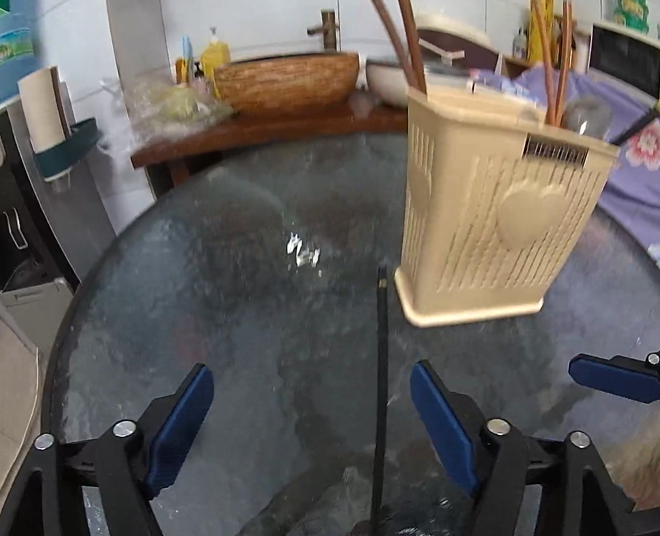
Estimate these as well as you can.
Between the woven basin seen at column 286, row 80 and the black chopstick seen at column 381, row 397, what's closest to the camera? The black chopstick.
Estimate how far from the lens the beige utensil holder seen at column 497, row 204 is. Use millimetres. About 155 millimetres.
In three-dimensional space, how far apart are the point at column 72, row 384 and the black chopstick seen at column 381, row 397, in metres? About 0.249 metres.
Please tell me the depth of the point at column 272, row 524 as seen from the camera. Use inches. About 5.0 inches.
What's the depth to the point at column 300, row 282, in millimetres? About 267 millimetres.
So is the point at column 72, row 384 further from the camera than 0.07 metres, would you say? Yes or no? Yes.
